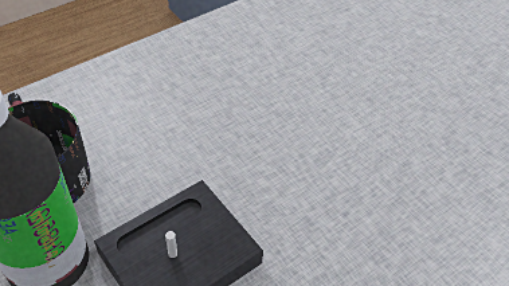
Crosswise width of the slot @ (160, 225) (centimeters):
1.9
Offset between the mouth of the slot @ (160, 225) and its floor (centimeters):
0.5
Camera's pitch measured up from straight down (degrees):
40
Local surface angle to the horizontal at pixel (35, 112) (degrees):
90
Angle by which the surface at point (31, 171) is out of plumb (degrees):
27
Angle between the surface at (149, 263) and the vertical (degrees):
90
